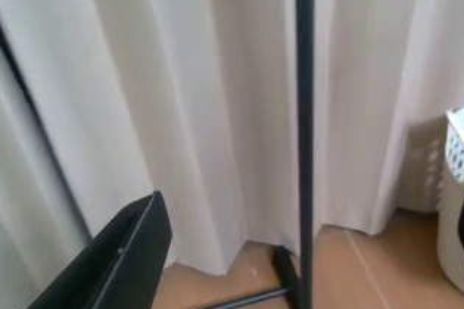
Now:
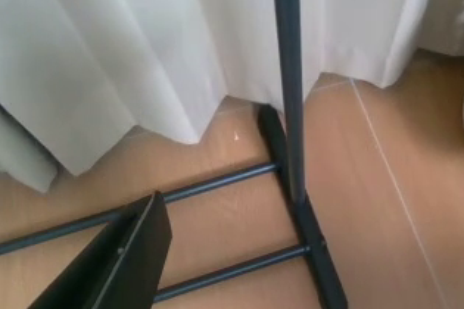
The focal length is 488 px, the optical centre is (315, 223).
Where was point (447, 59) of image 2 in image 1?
[421, 216]
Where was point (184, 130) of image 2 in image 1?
[215, 260]
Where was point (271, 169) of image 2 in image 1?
[283, 293]
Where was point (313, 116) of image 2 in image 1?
[316, 257]
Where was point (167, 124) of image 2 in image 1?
[202, 256]
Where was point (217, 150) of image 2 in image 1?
[238, 281]
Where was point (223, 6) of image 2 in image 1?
[253, 167]
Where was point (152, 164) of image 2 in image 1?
[185, 290]
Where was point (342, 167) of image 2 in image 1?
[341, 293]
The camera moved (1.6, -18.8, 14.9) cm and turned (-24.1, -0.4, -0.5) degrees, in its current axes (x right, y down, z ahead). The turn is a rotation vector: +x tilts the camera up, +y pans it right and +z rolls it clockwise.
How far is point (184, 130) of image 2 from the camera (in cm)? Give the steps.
Same point in image 1: (215, 260)
Lens distortion: small
Corrected for the turn = (215, 260) rotated by (24.1, 0.4, 0.5) degrees = (213, 47)
Disparity in y = 47 - 130 = -83 px
Pixels from centre = 47 - 223 = -176 px
Depth = (focal length * move down - pixels from centre * move ahead) / disparity = (488 * (-18.8) - (-176) * 14.9) / (-83) = (-9174.4 - (-2622.4)) / (-83) = -6552 / (-83) = 78.9 cm
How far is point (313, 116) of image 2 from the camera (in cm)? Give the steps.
Same point in image 1: (316, 257)
Lens distortion: small
Corrected for the turn = (316, 257) rotated by (24.1, 0.4, 0.5) degrees = (320, 44)
Disparity in y = 44 - 116 = -72 px
Pixels from centre = 44 - 223 = -179 px
Depth = (focal length * move down - pixels from centre * move ahead) / disparity = (488 * (-18.8) - (-179) * 14.9) / (-72) = (-9174.4 - (-2667.1)) / (-72) = -6507.3 / (-72) = 90.4 cm
